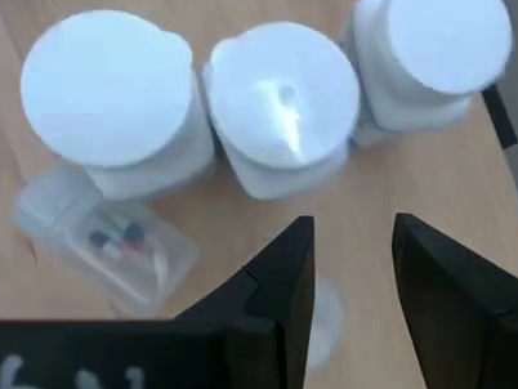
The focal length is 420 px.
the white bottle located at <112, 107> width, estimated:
3.9 centimeters
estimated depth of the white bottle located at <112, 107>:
9.8 centimeters
